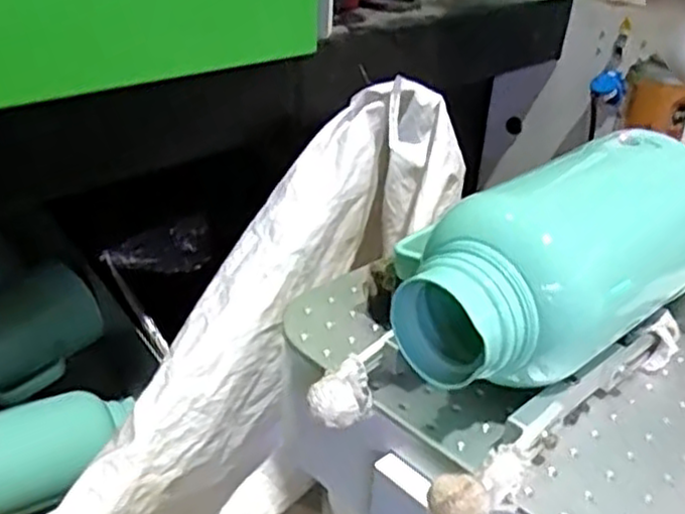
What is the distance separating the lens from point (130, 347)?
3.231ft

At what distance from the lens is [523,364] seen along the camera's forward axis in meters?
0.458

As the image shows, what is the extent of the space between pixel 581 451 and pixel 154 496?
452 mm

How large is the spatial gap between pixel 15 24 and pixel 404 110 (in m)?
0.477

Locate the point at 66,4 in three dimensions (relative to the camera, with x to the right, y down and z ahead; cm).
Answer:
(-19.2, -17.6, 52.9)

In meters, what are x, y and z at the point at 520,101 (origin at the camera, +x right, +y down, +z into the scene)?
(0.334, -0.292, 1.399)

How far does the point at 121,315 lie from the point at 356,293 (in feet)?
1.624

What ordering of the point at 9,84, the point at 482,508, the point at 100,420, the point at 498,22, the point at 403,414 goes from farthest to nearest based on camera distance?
the point at 498,22, the point at 100,420, the point at 9,84, the point at 403,414, the point at 482,508

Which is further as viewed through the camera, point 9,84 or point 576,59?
point 576,59

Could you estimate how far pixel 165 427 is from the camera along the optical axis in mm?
740

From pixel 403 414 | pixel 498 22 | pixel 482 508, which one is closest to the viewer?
pixel 482 508

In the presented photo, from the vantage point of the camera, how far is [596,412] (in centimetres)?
49.5

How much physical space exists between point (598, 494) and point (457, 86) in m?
0.966

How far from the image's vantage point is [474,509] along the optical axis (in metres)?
0.402

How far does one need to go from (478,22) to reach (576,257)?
2.731 ft

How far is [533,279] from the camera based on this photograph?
44.9 centimetres

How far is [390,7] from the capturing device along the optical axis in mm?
1064

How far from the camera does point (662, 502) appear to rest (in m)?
0.433

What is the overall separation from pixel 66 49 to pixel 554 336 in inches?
16.19

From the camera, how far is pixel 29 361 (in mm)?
942

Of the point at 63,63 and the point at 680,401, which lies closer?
the point at 680,401

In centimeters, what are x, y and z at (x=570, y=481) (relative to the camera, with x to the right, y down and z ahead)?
(13.6, 13.4, 44.4)

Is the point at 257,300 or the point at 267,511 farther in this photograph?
the point at 267,511
